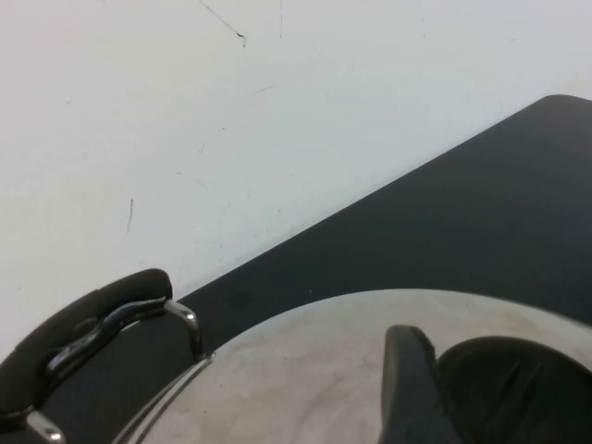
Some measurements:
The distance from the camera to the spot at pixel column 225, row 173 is 454mm.
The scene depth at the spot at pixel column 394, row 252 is 497mm.
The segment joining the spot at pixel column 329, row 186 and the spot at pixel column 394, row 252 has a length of 95mm.
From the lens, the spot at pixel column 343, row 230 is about 528mm away.
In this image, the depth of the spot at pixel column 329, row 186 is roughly 545mm.
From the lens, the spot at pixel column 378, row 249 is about 500mm away.
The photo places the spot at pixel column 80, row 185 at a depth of 378mm.
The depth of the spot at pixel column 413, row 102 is 581mm.
